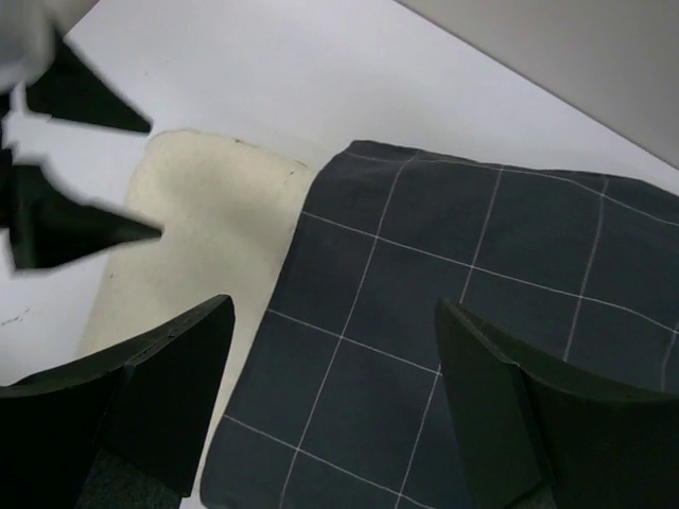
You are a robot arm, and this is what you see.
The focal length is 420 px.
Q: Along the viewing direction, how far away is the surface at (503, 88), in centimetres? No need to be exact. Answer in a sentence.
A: The distance between the lens and the surface at (503, 88) is 49 centimetres.
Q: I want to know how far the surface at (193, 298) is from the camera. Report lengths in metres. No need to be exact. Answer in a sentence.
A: The surface at (193, 298) has a depth from the camera of 0.45 metres.
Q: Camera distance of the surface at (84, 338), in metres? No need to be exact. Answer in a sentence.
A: The depth of the surface at (84, 338) is 0.50 metres.
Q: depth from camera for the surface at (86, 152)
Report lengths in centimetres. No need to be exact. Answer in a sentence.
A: The depth of the surface at (86, 152) is 55 centimetres.
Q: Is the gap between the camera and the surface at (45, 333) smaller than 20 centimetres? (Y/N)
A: N.
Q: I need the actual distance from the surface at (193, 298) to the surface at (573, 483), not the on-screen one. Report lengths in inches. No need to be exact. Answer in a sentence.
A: The surface at (573, 483) lies at a distance from the surface at (193, 298) of about 17 inches.
